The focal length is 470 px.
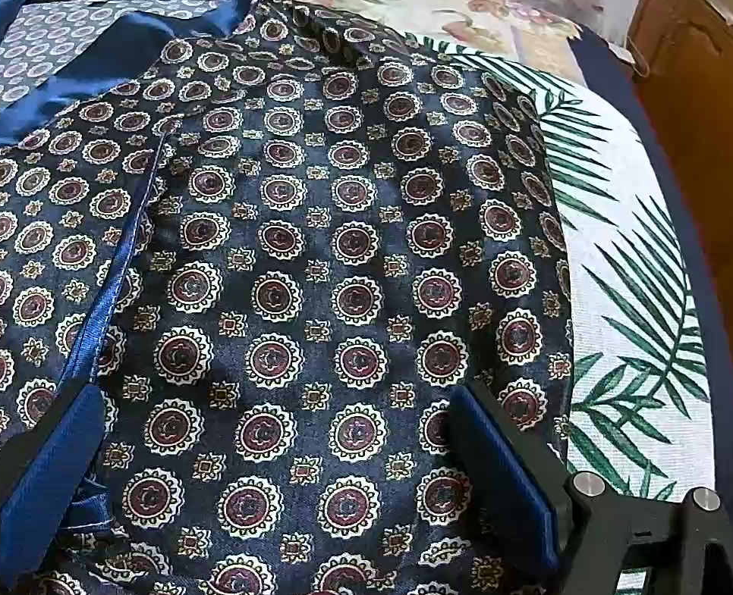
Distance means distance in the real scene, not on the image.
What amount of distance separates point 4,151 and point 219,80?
0.373 feet

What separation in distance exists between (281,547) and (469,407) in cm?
5.7

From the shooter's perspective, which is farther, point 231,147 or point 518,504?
point 231,147

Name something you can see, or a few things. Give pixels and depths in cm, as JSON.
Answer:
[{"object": "palm-leaf sheet", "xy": [630, 275], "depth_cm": 18.5}, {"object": "shiny blue V-neck collar", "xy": [38, 78], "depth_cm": 20.3}]

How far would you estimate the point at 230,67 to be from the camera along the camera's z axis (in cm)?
21.1

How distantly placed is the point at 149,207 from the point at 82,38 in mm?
179

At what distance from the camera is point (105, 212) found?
0.155m

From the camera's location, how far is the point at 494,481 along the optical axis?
9.8 centimetres

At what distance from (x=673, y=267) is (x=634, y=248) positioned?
0.027 m

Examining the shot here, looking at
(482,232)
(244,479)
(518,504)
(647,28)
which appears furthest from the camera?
(647,28)

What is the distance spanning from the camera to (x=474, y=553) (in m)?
0.105

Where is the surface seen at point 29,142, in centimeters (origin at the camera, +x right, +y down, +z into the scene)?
(-15.7, -7.3, 17.3)

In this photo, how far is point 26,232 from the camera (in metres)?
0.146

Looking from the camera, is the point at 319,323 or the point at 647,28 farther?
the point at 647,28

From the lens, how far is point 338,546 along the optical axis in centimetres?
10.6

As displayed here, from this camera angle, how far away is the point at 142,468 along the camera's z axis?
109 millimetres

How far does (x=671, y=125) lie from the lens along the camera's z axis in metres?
1.358

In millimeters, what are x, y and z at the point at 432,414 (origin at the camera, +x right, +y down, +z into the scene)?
(19, 33, 130)
